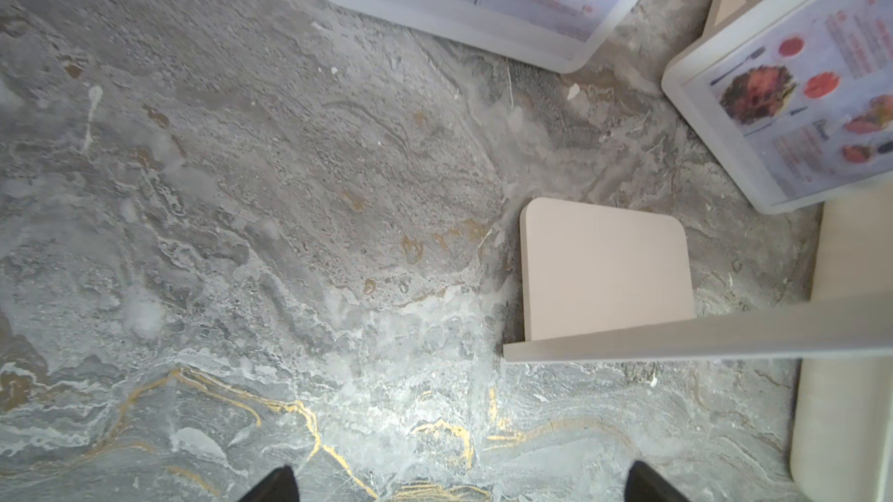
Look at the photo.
vertical offset of the white plastic menu holder at pixel (x=809, y=89) from the tool axis in the end effector's frame?
Options: 9.7 cm up | 9.7 cm down
9.7 cm up

To get my fingers lined up with the white plastic menu holder at pixel (x=809, y=89), which way and how far do I move sideways?
Options: 22.8 cm left | 22.8 cm right
22.8 cm right

